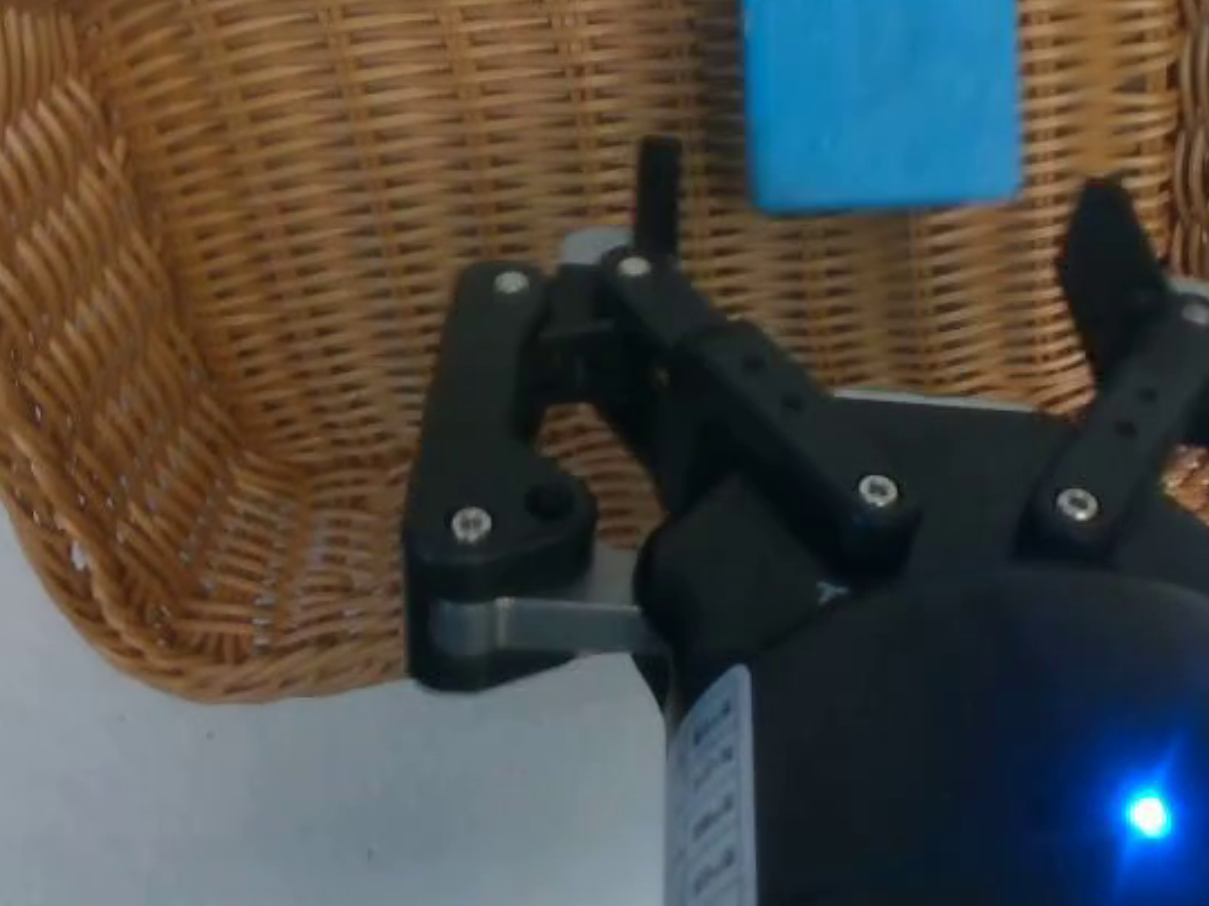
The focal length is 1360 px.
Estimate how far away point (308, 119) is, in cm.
30.4
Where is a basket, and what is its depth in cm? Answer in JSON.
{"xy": [312, 70], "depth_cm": 29.9}
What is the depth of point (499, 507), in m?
0.146
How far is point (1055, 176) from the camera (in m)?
0.321
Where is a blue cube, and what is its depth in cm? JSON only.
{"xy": [880, 30], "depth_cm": 24.8}
